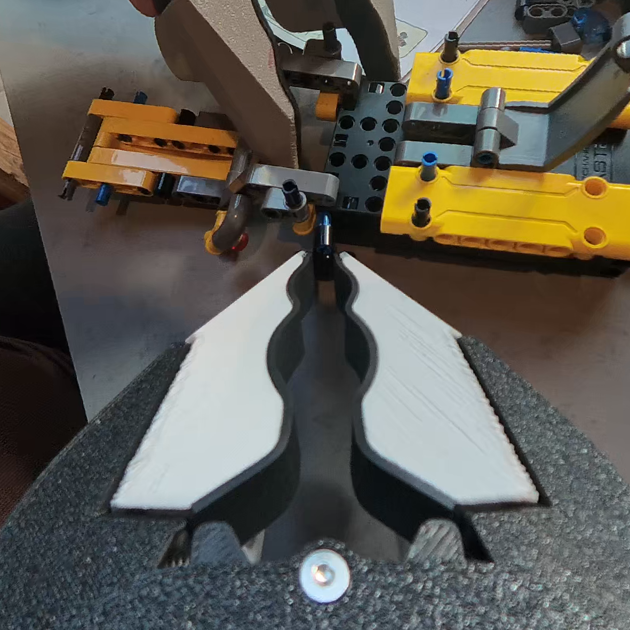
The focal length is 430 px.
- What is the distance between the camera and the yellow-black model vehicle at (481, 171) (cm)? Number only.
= 13.0
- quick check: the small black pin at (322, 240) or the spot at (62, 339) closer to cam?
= small black pin at (322, 240)
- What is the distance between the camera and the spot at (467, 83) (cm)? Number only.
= 13.8
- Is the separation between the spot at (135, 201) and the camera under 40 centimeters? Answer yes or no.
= Yes
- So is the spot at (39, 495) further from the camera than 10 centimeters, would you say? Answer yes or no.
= No
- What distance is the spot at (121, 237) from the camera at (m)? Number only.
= 0.191
